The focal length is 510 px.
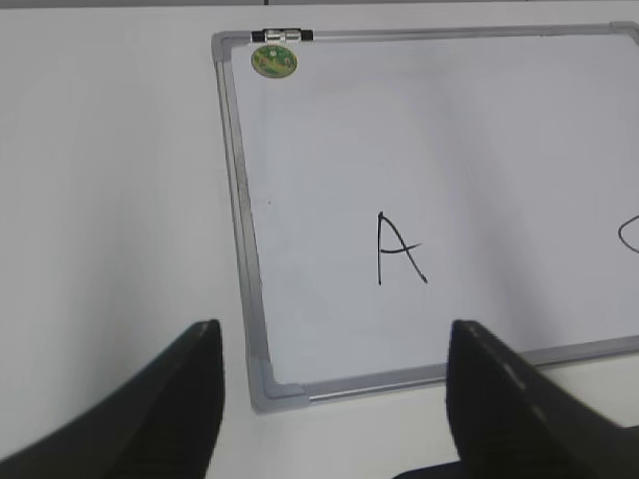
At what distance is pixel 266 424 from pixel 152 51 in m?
0.433

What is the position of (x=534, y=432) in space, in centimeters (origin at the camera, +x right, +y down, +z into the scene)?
(3.2, 2.8, 7.8)

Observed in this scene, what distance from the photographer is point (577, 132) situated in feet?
2.039

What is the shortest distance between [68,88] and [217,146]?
0.177m

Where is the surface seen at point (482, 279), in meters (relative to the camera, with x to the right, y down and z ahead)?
(0.164, 0.040, 0.520)

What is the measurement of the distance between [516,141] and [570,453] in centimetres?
58.6

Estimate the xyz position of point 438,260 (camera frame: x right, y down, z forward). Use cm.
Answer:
(12.0, 2.1, 52.3)

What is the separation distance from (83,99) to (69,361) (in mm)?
283

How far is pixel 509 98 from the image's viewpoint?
0.631 meters

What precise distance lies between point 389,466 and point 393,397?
56 millimetres

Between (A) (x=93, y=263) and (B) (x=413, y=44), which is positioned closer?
(A) (x=93, y=263)

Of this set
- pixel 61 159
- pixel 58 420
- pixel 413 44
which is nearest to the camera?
pixel 58 420

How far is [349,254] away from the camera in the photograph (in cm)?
51.3

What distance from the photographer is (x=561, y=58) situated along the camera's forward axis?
0.673m

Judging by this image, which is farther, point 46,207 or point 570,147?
point 570,147

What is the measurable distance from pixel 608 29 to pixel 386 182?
0.426 m

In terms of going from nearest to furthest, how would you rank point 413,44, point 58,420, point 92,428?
point 92,428
point 58,420
point 413,44

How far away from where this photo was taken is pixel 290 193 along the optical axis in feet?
1.756

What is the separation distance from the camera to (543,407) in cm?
8.3

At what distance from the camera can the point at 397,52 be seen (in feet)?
2.104

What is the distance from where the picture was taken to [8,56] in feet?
1.860

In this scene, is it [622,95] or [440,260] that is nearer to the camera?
[440,260]

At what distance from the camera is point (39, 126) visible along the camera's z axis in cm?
53.3
